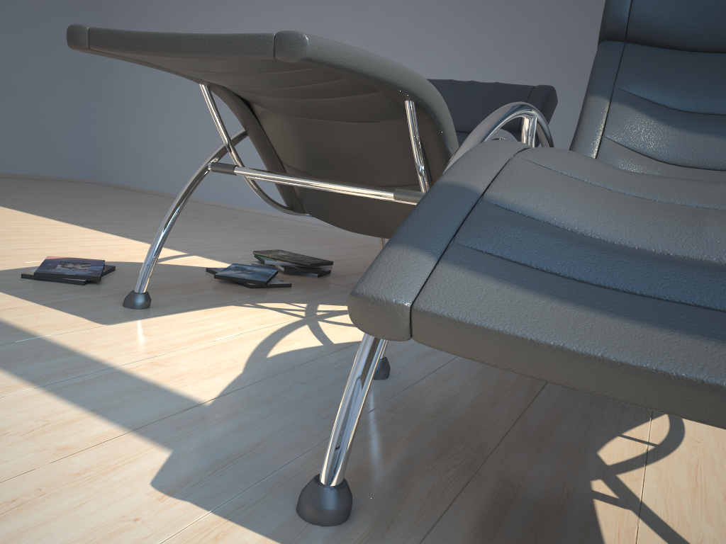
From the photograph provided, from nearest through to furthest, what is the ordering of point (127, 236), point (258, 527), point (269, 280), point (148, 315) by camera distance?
point (258, 527)
point (148, 315)
point (269, 280)
point (127, 236)

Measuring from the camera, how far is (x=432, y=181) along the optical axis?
1.87 metres

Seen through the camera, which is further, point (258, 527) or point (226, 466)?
point (226, 466)

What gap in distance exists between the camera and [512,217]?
2.43 ft

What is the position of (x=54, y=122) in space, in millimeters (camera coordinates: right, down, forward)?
(-2935, -1425, 5976)

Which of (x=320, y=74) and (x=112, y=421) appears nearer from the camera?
(x=112, y=421)

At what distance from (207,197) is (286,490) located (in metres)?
5.16

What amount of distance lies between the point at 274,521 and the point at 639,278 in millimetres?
538

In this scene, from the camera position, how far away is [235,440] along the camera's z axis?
40.7 inches

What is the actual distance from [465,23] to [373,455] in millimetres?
4204

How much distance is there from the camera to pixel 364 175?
1917 mm

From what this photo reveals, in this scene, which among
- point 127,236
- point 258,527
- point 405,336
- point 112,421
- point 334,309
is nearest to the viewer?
point 405,336

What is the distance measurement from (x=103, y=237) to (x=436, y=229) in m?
2.63

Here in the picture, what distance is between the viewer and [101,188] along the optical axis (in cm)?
590

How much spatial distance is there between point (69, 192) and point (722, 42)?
4713 millimetres

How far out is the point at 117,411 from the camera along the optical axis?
1.08 m

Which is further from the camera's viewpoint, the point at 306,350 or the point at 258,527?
the point at 306,350

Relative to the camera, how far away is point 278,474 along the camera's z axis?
940mm

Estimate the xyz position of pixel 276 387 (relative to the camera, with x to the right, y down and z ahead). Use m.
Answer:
(-0.18, 0.24, 1.31)

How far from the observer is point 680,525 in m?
0.96

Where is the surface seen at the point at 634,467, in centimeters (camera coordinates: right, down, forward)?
(50, 36, 115)

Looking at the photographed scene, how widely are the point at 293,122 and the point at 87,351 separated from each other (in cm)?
86

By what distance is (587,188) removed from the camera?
0.85 metres
